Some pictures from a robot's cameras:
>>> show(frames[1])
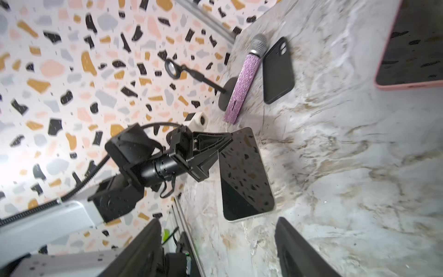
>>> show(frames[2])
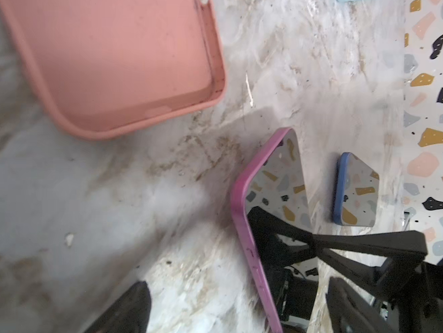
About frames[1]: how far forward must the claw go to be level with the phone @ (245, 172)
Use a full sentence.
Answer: Projected onto the approach axis, the distance from the fingertips to the phone @ (245, 172) comes to 12.2 cm.
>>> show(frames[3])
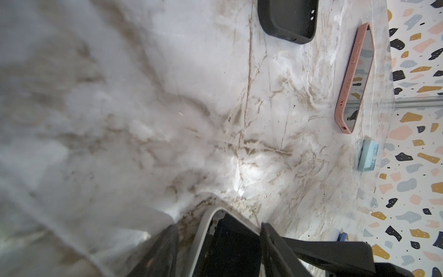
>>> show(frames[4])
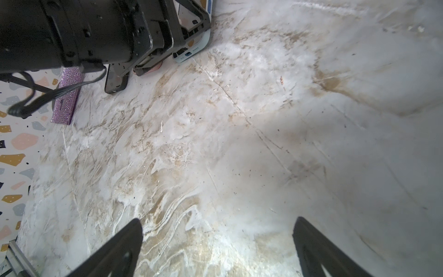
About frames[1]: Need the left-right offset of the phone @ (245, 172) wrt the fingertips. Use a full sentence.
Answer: Compared with the fingertips, the phone @ (245, 172) sits off to the side by 4.1 cm to the right.
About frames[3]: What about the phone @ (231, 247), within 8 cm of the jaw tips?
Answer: yes
